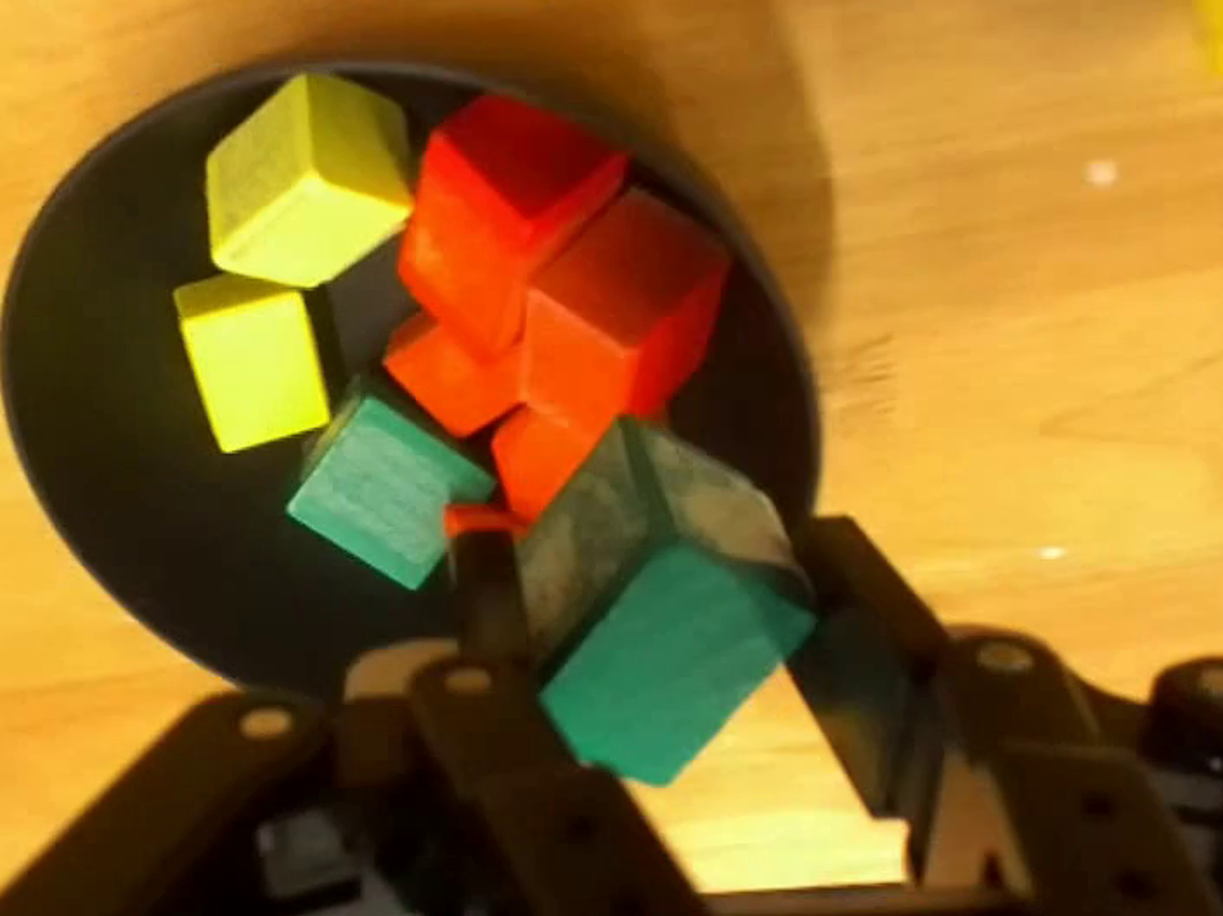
> To slide the green block @ column 395, row 473 toward the centre of the photo, which side of it should I push, left or right?
Options: left | right
left
> If a robot asked for the item further left, in the camera's view, chose wrongly, which did it take, the yellow block @ column 310, row 179 or the red block @ column 626, row 300?
Options: the yellow block | the red block
the red block
> Seen from the camera, is the motion left or right when the hand shifts sideways from where the red block @ column 626, row 300 is to where the green block @ column 395, row 473 is?
Options: right | left
left
> Looking at a transparency of this image from its reverse side, is the yellow block @ column 310, row 179 to the right or left?
Options: right | left
right
